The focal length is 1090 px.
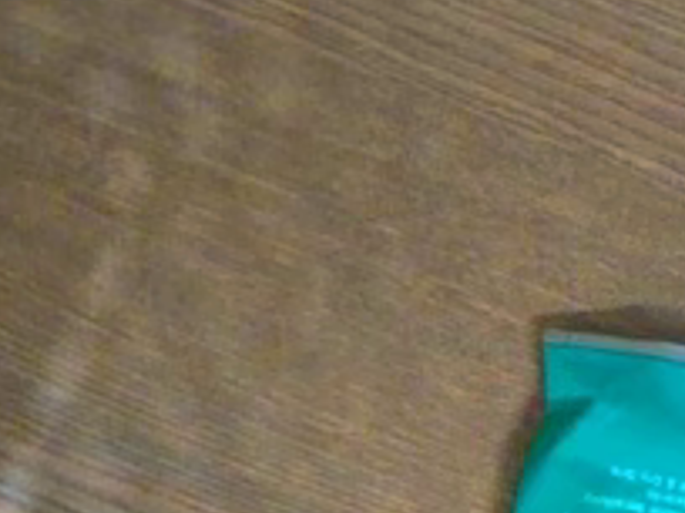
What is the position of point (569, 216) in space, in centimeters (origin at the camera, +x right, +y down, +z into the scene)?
(7.1, -1.3, 33.5)

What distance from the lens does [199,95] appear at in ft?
1.18

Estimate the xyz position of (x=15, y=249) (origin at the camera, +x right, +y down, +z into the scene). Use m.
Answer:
(-0.097, -0.002, 0.362)

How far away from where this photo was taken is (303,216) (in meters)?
0.35

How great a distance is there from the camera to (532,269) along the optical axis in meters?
0.34

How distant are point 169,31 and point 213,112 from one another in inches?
1.15

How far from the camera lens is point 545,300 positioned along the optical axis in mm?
333

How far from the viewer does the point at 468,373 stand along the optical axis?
33.5cm

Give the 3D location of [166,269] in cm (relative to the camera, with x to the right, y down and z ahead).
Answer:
(-5.1, 0.4, 35.4)

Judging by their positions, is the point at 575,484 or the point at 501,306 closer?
the point at 575,484

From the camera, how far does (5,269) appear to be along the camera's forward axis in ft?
1.19

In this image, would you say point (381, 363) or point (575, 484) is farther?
point (381, 363)

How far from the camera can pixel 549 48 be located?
34.2 centimetres

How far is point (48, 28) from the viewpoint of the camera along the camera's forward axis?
1.209ft

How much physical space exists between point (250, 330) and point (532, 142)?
0.343 feet

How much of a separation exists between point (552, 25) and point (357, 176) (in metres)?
0.08

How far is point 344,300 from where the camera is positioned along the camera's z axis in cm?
34.4

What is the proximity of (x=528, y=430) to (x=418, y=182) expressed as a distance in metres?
0.08

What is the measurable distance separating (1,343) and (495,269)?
15.1 cm

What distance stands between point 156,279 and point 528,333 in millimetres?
115
